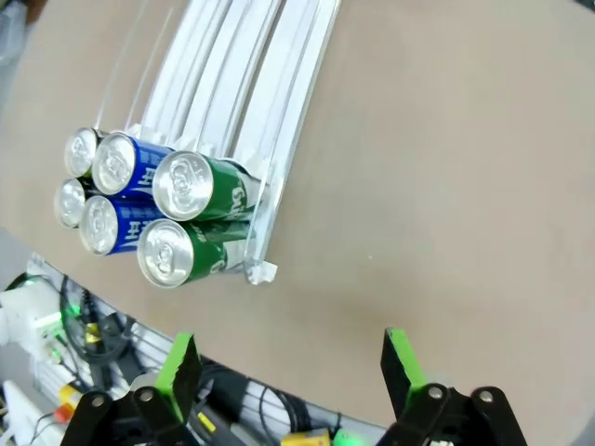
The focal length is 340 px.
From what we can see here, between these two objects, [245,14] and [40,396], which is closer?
[245,14]

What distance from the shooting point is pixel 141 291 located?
16.26 inches

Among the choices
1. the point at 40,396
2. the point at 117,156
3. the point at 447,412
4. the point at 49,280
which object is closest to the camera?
the point at 447,412

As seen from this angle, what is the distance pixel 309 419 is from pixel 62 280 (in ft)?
1.96

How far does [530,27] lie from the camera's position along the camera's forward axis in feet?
0.93

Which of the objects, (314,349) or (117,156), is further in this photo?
(314,349)

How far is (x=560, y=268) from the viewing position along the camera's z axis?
289 millimetres

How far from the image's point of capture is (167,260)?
237 mm

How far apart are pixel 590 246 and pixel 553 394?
180 mm

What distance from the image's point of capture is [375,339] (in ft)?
1.12

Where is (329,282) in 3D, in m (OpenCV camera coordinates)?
(0.033, 0.055, 0.352)

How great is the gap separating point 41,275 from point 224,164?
0.70 m

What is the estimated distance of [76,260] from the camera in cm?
44.6

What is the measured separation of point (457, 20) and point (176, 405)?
0.43 m

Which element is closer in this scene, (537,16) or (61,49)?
(537,16)

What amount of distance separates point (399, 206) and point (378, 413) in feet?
0.77

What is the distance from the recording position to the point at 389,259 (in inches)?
13.24

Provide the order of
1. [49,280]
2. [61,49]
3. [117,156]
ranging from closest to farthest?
[117,156]
[61,49]
[49,280]

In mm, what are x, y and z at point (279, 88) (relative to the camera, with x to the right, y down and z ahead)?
(-20, -157, 352)

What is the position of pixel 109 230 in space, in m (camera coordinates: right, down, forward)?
(-0.157, 0.000, 0.253)

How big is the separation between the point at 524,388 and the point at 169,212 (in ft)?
1.35

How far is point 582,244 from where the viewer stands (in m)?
0.28

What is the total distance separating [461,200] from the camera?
0.32 m
